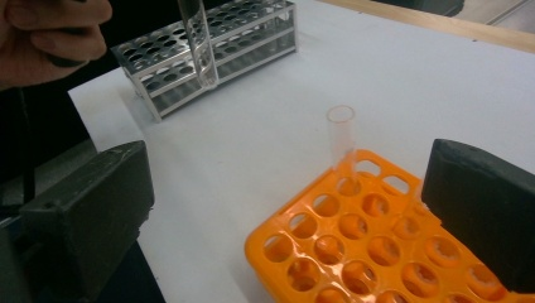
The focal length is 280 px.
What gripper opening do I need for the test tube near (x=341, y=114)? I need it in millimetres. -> 13
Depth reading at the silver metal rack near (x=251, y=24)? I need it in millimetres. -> 370
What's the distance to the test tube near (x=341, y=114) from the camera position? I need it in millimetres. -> 149
